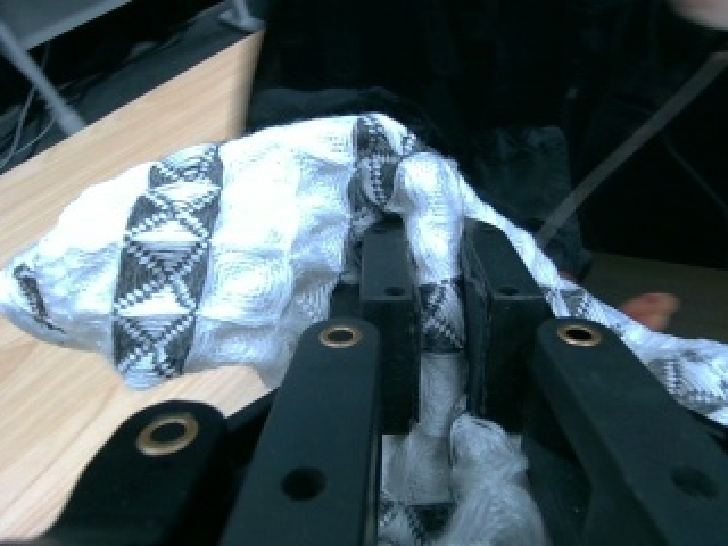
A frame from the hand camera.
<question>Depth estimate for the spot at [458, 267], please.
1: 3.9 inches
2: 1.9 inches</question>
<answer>1</answer>
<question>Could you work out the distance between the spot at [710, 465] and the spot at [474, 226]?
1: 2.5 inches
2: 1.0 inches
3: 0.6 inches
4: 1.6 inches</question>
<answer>1</answer>
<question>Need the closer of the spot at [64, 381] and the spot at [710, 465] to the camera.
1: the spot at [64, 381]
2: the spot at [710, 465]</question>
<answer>2</answer>
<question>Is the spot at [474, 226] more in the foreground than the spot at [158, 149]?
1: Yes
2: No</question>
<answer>1</answer>
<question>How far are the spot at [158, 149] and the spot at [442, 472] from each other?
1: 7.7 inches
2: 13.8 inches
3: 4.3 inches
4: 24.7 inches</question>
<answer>2</answer>
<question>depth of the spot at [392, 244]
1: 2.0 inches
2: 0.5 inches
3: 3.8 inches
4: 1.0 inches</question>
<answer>3</answer>
